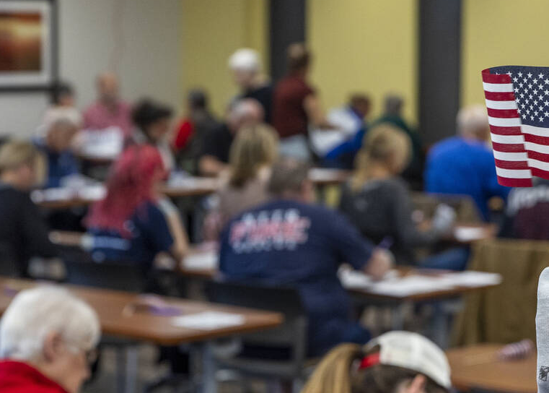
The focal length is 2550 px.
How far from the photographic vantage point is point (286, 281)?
10.6 metres

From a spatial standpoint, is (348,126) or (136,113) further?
(348,126)

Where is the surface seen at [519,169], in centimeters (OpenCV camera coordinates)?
(24, -3, 252)

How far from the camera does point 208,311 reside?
1009 centimetres

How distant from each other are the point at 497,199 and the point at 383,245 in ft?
12.5

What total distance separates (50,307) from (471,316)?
606cm

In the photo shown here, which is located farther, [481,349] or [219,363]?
[219,363]

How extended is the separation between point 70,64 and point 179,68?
8.31ft

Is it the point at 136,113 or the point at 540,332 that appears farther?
the point at 136,113

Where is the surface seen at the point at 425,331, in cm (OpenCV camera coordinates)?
(93, 84, 1579)

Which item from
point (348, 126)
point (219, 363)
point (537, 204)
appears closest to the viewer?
point (219, 363)

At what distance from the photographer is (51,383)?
5579 mm

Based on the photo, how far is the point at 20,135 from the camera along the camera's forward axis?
26.8 meters

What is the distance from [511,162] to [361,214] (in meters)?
11.0

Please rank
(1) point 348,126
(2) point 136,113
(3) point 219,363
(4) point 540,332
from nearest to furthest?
(4) point 540,332
(3) point 219,363
(2) point 136,113
(1) point 348,126

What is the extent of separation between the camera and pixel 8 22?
1047 inches

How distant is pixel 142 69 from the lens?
28.9m

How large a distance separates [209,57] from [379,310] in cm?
1292

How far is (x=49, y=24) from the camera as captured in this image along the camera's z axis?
27.3 m

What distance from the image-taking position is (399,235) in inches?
530

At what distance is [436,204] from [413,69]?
37.0 ft

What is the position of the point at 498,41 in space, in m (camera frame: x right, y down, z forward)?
(2.21, -1.52, 25.17)

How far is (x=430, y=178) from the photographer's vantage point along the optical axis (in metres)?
16.8
